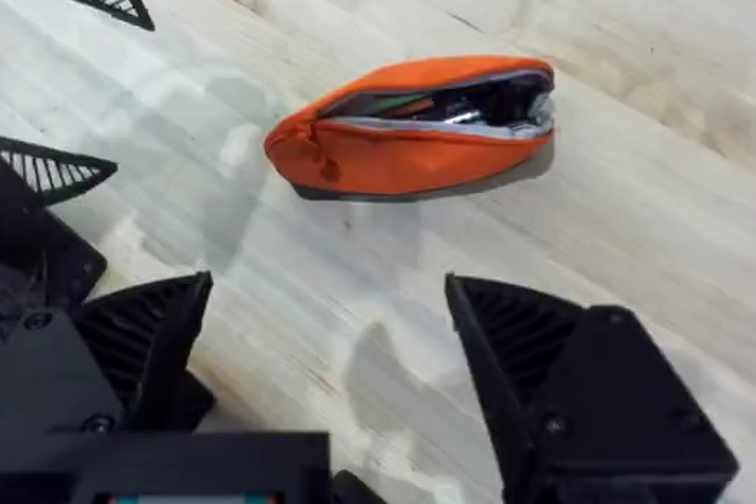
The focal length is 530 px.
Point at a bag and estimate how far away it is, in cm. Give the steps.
Pixel: (411, 128)
Opposite edges: (403, 63), (419, 194)
Span in pixels = √((419 − 403)² + (194 − 63)²) = 132 px
Real span ≈ 10.4 cm
Distance = focal length × real span ÷ span in pixels = 530 × 10.4 ÷ 132 = 41.8 cm
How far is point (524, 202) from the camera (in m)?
0.441
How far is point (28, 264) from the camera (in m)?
0.544
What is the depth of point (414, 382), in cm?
44.3
